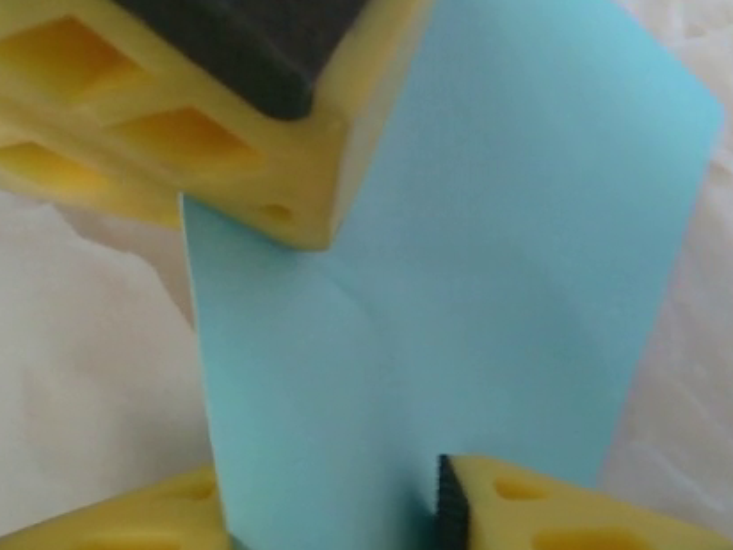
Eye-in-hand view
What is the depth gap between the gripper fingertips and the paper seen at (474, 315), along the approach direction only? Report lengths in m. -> 0.030 m
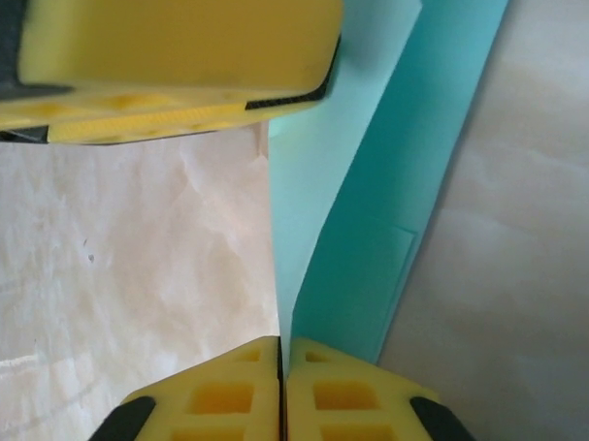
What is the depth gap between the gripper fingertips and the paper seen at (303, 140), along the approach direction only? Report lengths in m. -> 0.015 m
